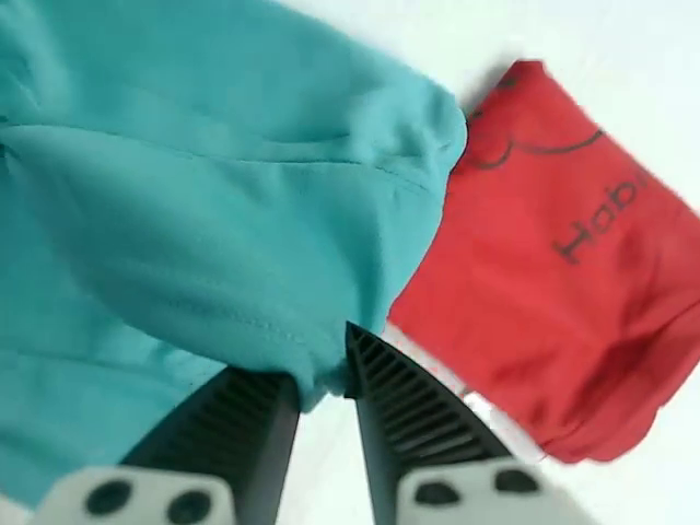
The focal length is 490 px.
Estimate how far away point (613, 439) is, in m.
0.242
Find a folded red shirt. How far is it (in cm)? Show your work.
Pixel: (570, 295)
Opposite edges: (465, 384), (646, 169)
Span in the image = sqrt((646 - 465)^2 + (384 - 169)^2) = 281 px
True span ≈ 13.6 cm
Distance = focal length * true span / span in the image = 490 * 13.6 / 281 = 23.7 cm
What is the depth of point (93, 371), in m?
0.193
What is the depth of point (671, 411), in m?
0.280
